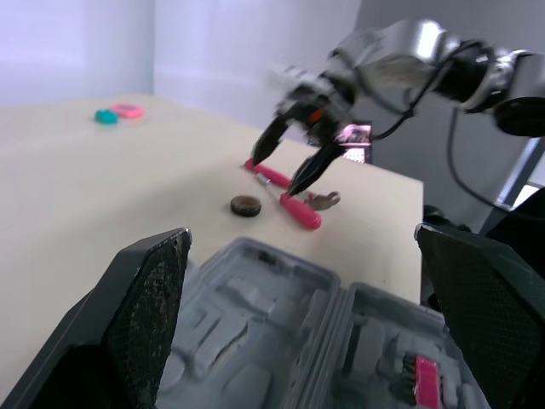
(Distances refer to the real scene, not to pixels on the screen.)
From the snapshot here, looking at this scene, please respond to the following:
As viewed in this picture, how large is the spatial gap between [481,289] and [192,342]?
21.8 centimetres

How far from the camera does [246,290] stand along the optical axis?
0.303 meters

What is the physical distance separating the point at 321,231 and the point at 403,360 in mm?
207

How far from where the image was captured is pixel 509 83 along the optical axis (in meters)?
0.332

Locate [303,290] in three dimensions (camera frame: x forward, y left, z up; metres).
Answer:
(0.315, -0.027, -0.079)

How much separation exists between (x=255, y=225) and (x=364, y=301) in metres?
0.166

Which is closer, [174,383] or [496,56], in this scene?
[174,383]

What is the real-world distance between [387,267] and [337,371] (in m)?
0.181

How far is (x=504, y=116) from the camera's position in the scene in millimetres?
340

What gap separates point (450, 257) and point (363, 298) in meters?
0.257

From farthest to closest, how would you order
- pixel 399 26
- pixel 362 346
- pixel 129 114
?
pixel 129 114 > pixel 399 26 > pixel 362 346

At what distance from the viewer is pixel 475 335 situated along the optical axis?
73 millimetres

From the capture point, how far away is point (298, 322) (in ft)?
0.904

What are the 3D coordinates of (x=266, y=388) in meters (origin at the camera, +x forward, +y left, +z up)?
(0.221, 0.005, -0.121)

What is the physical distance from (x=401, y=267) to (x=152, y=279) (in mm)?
380

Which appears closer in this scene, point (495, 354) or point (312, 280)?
point (495, 354)

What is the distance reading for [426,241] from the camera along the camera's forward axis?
9.6 cm

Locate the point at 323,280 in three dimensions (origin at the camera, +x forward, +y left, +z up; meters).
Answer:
(0.329, -0.047, -0.073)

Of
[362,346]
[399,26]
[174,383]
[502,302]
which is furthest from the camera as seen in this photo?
[399,26]

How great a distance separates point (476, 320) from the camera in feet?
0.241

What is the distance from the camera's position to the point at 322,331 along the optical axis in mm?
271

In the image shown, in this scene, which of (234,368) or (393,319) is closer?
(234,368)

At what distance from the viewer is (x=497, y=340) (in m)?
0.067
